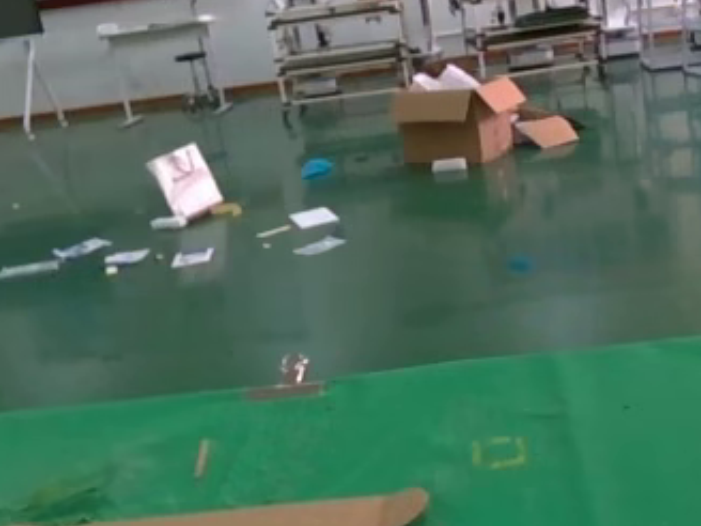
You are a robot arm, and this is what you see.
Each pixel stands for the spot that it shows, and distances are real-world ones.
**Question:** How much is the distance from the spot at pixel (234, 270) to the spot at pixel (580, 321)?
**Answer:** 1.57 m

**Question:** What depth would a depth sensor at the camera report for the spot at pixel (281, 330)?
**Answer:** 3.02 m

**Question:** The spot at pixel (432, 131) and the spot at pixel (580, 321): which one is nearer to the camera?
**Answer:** the spot at pixel (580, 321)

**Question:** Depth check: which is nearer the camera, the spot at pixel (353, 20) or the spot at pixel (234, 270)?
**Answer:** the spot at pixel (234, 270)

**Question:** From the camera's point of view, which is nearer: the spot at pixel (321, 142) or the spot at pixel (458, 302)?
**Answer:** the spot at pixel (458, 302)

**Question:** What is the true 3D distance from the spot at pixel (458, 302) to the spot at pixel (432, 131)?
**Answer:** 1.55 m

